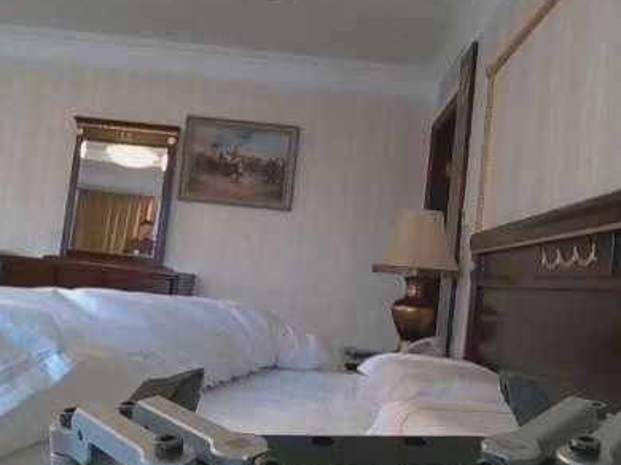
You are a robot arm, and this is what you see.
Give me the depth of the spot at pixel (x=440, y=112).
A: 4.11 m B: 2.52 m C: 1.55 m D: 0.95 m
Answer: A
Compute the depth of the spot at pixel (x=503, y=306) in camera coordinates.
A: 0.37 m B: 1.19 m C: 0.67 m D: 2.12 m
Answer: D
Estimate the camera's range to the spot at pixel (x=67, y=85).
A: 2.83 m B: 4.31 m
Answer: B
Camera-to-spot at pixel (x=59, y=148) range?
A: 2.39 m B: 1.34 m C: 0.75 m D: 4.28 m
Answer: D
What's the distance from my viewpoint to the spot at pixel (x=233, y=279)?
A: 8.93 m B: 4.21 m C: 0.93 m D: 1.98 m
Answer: B
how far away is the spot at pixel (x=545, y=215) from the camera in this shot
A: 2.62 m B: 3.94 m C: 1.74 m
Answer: C
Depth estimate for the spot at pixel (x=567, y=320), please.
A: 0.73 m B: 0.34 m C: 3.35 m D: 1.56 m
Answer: D
